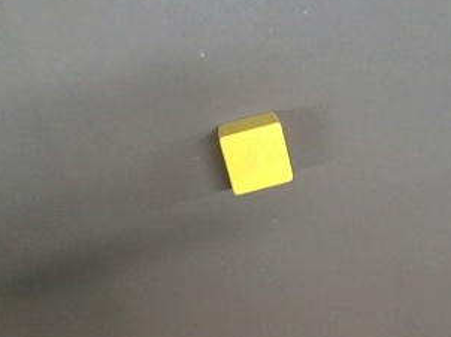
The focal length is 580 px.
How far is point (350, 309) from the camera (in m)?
0.574
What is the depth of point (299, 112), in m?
0.499
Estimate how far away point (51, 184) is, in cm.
51.3
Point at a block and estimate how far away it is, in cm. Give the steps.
Position in the image: (254, 155)
Edge pixels: (246, 117), (264, 188)
Size in the image = √((264 - 246)² + (188 - 117)²) = 73 px
Physical size ≈ 6.1 cm
Distance = focal length · physical size / size in the image = 580 · 6.1 / 73 = 48.5 cm
